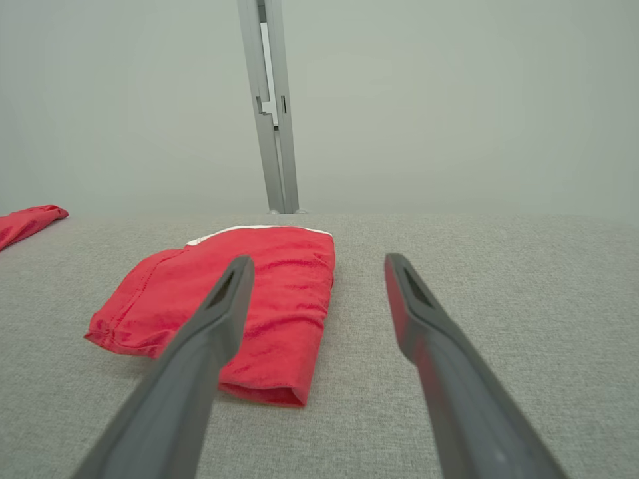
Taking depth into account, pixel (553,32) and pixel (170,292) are 75.4 cm apart.
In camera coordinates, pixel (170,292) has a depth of 24.8 cm.
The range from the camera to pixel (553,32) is 58.4 cm.
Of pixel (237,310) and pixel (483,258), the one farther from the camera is pixel (483,258).
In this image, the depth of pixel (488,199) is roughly 74.6 cm.
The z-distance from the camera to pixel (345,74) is 65.4 cm.
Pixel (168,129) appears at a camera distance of 74.3 cm.
